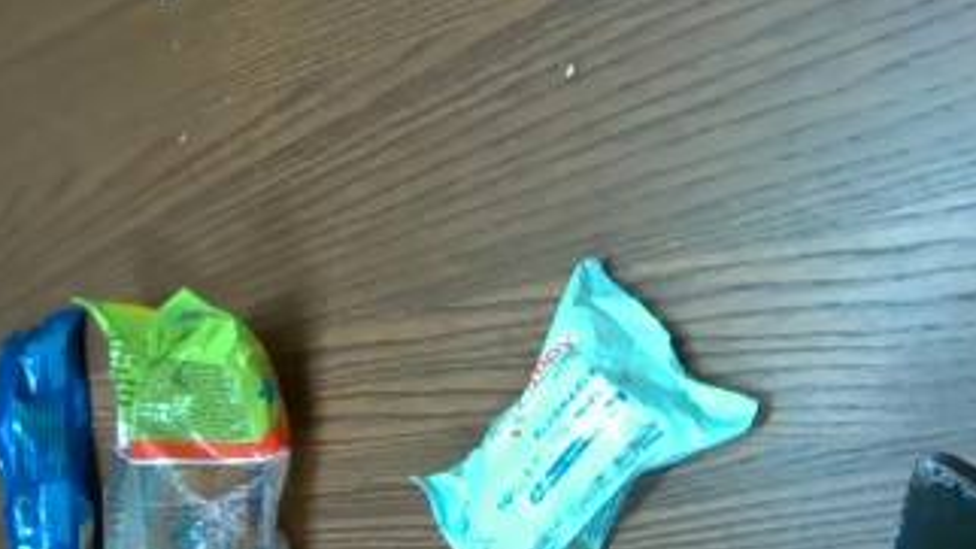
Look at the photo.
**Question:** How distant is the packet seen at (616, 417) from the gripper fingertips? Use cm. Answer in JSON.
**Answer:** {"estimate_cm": 25.9}

